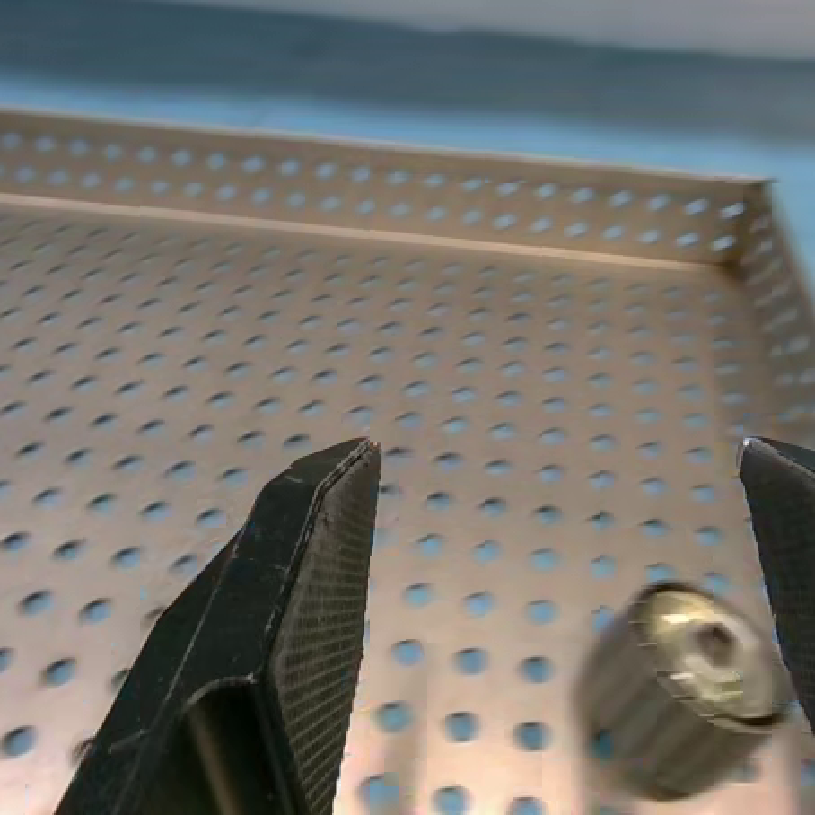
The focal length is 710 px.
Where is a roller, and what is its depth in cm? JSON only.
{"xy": [686, 686], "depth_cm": 13.4}
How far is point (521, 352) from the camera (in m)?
0.245
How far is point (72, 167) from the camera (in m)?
0.309
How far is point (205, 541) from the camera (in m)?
0.181
